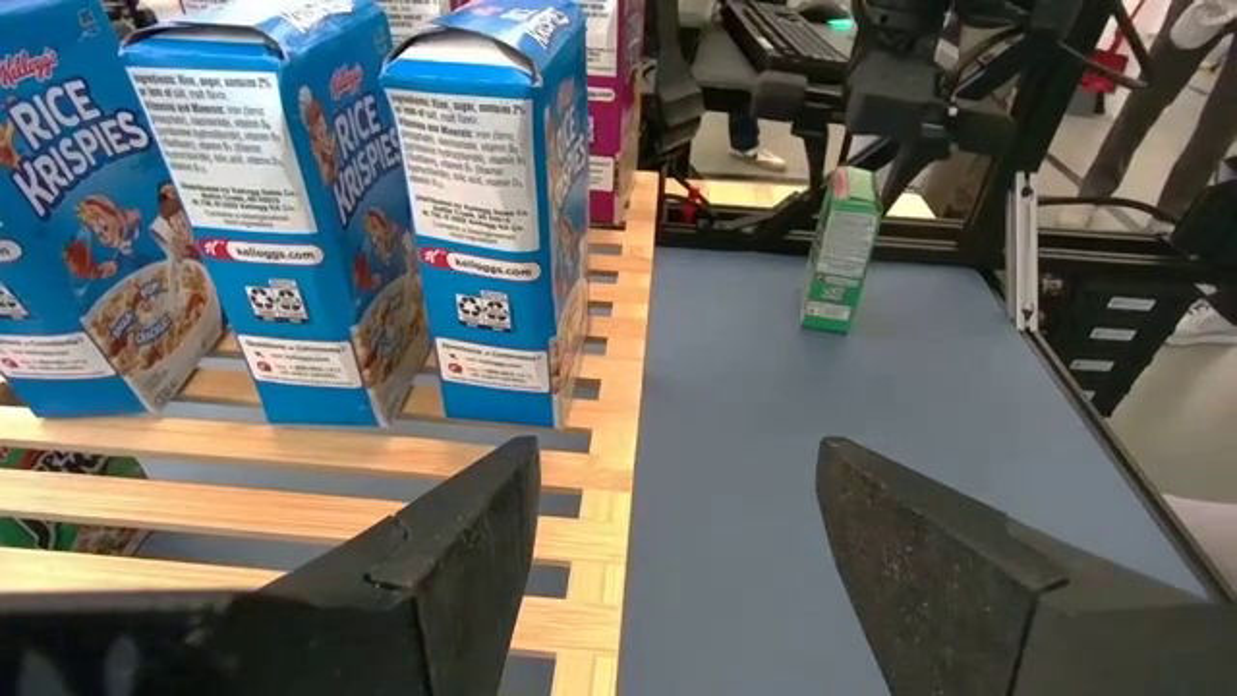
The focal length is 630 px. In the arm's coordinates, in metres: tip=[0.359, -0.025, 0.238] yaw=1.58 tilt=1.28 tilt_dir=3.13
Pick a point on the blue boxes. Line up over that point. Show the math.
Blue boxes: pixel (290, 213)
Where the gripper would land: below the image
Gap right in the image ≈ -0.098 m
Gap up in the image ≈ 0.077 m
Image right, in the arm's axes = (cos(yaw), sin(yaw)) = (cos(1.58), sin(1.58)) = (-0.009, 1.000)
Image up, in the arm's axes = (-sin(yaw), cos(yaw)) = (-1.000, -0.009)
Move = gap right · image right + gap up · image up = -0.098 · (-0.009, 1.000) + 0.077 · (-1.000, -0.009) = (-0.076, -0.099) m
Goal = tip + move = (0.359, -0.025) + (-0.076, -0.099) = (0.283, -0.124) m
Distance to move = √((-0.076)² + (-0.099)²) = 0.125 m
Lined up to begin with (within 0.02 m)? 0.125 ≥ 0.02, so no
